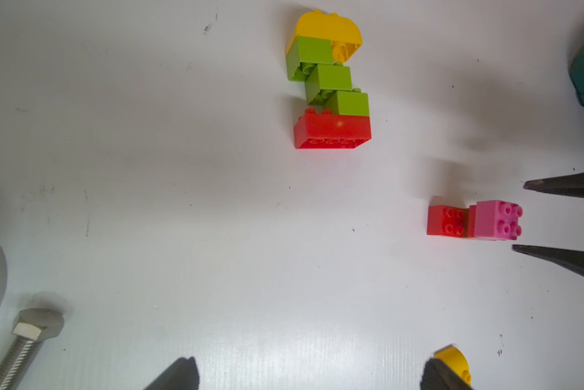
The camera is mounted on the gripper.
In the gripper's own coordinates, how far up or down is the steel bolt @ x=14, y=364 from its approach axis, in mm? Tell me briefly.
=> Shift 53 mm down.
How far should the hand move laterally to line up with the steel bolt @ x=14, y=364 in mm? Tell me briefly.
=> For the steel bolt @ x=14, y=364: 181 mm left.
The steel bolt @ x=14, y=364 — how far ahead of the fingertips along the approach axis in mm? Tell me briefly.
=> Approx. 42 mm.
